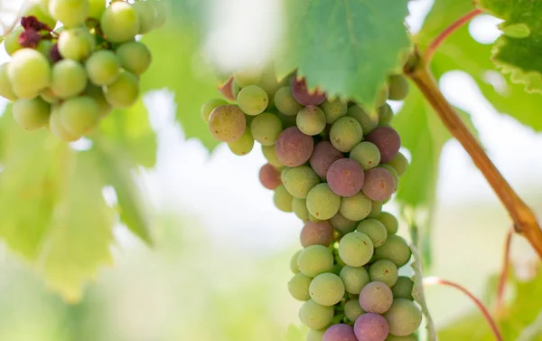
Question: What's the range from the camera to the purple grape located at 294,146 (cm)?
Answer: Approximately 30.9 cm.

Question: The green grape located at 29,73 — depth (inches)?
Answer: Approximately 11.7 in.

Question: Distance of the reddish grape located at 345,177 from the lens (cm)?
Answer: Approximately 30.4 cm.

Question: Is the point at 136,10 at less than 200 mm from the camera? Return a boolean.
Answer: False

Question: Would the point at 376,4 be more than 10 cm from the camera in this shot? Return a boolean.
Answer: True

